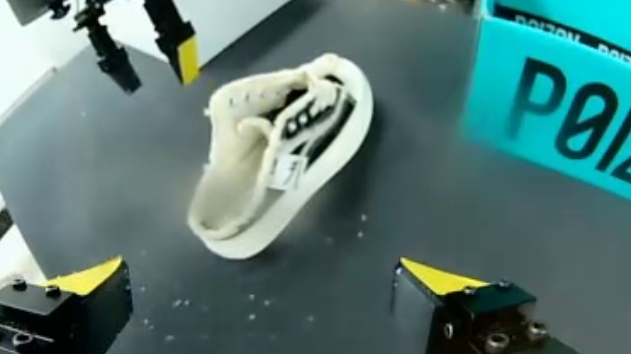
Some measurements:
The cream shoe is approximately 134 mm in width.
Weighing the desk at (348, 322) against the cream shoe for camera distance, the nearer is the desk.
